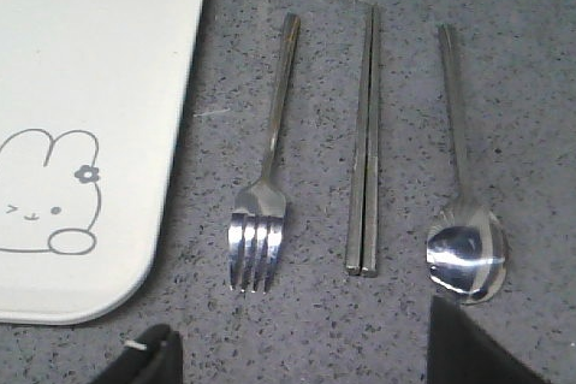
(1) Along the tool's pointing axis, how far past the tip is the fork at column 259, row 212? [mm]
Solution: 158 mm more.
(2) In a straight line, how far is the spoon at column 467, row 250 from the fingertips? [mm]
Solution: The spoon at column 467, row 250 is 170 mm away.
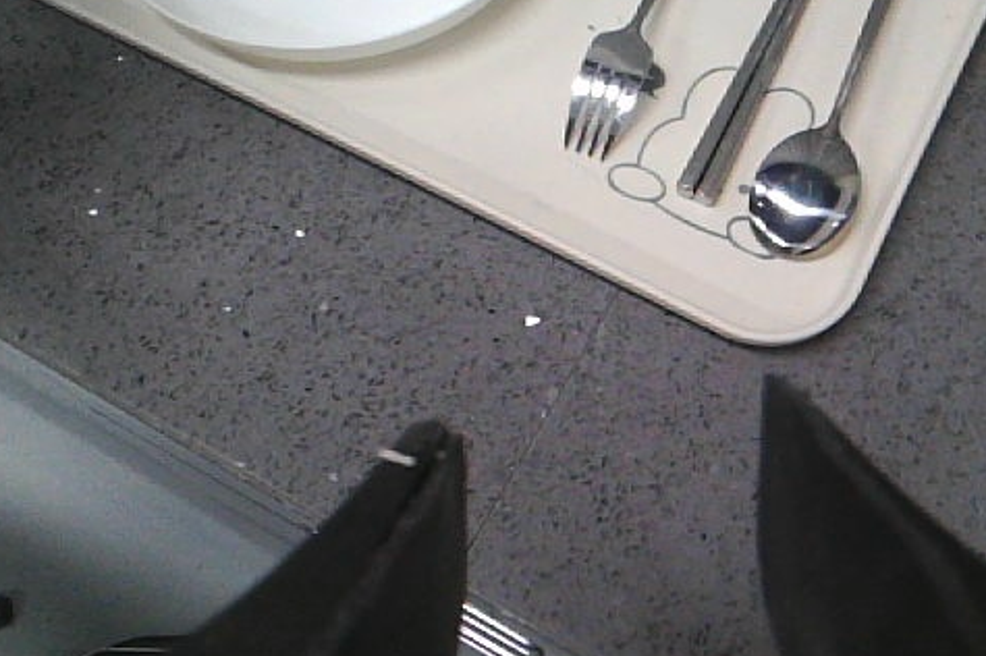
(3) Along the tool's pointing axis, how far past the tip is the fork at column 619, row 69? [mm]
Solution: 279 mm more.
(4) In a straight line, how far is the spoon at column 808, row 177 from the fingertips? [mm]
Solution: The spoon at column 808, row 177 is 253 mm away.
